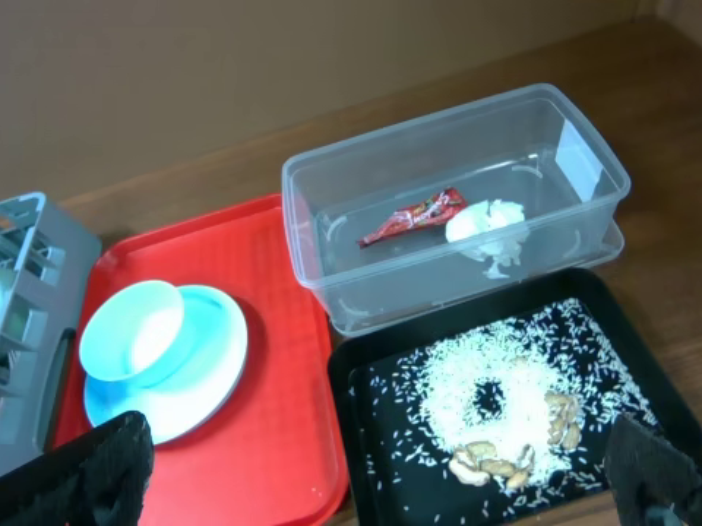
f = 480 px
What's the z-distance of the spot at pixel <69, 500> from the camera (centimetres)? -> 7.3 centimetres from the camera.
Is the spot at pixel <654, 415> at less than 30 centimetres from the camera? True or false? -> false
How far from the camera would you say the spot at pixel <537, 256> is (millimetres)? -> Estimated at 460 millimetres.
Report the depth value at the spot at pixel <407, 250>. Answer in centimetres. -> 53.9 centimetres or so.
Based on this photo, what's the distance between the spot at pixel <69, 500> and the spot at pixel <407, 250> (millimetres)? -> Roughly 481 millimetres.
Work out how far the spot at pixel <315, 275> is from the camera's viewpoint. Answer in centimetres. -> That's 46.6 centimetres.
